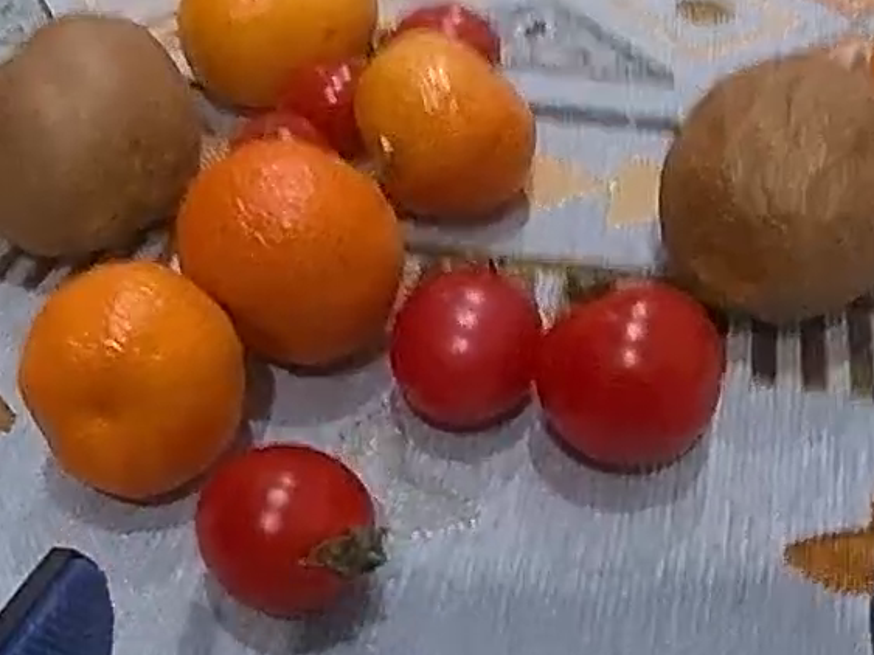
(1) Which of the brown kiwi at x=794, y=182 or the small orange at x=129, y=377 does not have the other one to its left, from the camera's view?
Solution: The small orange.
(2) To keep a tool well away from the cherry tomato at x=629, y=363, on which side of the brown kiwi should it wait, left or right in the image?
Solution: Right.
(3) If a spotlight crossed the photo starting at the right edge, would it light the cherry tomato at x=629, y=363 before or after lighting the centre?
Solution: Before.
